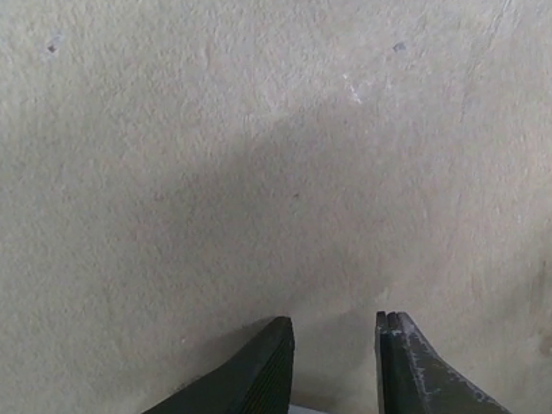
Query: What is the depth value of the spot at x=379, y=238?
Result: 15 cm
Query: For this image, is the spot at x=114, y=359 less than 9 cm away from the camera? True or false?
Result: false
Query: I'd like the distance from the camera to the spot at x=432, y=191.
Result: 15 cm
Query: Camera-to-spot at x=56, y=276 range?
Result: 13 cm
Query: Taking depth into account, what's the distance between the spot at x=114, y=359 and the spot at x=379, y=238?
Result: 7 cm
Query: Is the spot at x=502, y=181 further away from the camera than the spot at x=255, y=409? True or false?
Result: true
Query: How far does the camera sit from the spot at x=416, y=62?
Result: 14 cm
